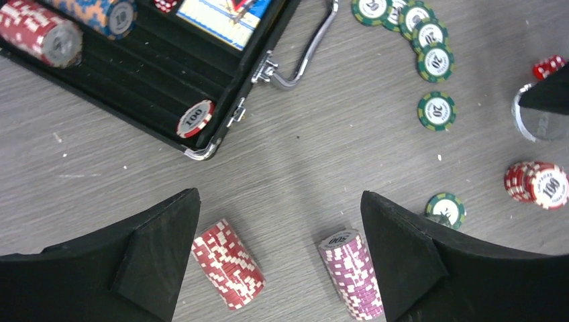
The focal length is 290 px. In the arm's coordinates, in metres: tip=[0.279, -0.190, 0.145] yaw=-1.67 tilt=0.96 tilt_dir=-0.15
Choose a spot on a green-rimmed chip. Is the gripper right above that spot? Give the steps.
Green-rimmed chip: at (435, 107)
Where the gripper would land: (270, 192)
Gap right in the picture ≈ 0.164 m
Gap up in the picture ≈ 0.085 m
Picture right, in the arm's axes = (cos(yaw), sin(yaw)) = (cos(-1.67), sin(-1.67)) = (-0.099, -0.995)
Picture up, in the arm's axes = (-sin(yaw), cos(yaw)) = (0.995, -0.099)
Move = gap right × picture right + gap up × picture up = 0.164 × (-0.099, -0.995) + 0.085 × (0.995, -0.099) = (0.068, -0.172) m
Goal = tip + move = (0.279, -0.190) + (0.068, -0.172) = (0.347, -0.362) m
Distance to move = √(0.068² + (-0.172)²) = 0.185 m
Lined up (within 0.02 m)? 0.185 ≥ 0.02, so no
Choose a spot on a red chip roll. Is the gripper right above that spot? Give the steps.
Red chip roll: at (230, 267)
Where the gripper would land: (270, 192)
Gap right in the picture ≈ -0.034 m
Gap up in the picture ≈ -0.061 m
Picture right, in the arm's axes = (cos(yaw), sin(yaw)) = (cos(-1.67), sin(-1.67)) = (-0.099, -0.995)
Picture up, in the arm's axes = (-sin(yaw), cos(yaw)) = (0.995, -0.099)
Move = gap right × picture right + gap up × picture up = -0.034 × (-0.099, -0.995) + (-0.061) × (0.995, -0.099) = (-0.057, 0.040) m
Goal = tip + move = (0.279, -0.190) + (-0.057, 0.040) = (0.222, -0.150) m
Distance to move = √((-0.057)² + 0.040²) = 0.070 m
Lined up (within 0.02 m)? 0.070 ≥ 0.02, so no
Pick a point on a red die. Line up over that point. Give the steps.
Red die: at (548, 63)
Where the gripper would land: (270, 192)
Gap right in the picture ≈ 0.278 m
Gap up in the picture ≈ 0.129 m
Picture right, in the arm's axes = (cos(yaw), sin(yaw)) = (cos(-1.67), sin(-1.67)) = (-0.099, -0.995)
Picture up, in the arm's axes = (-sin(yaw), cos(yaw)) = (0.995, -0.099)
Move = gap right × picture right + gap up × picture up = 0.278 × (-0.099, -0.995) + 0.129 × (0.995, -0.099) = (0.101, -0.289) m
Goal = tip + move = (0.279, -0.190) + (0.101, -0.289) = (0.380, -0.479) m
Distance to move = √(0.101² + (-0.289)²) = 0.306 m
Lined up already (within 0.02 m)? 0.306 ≥ 0.02, so no
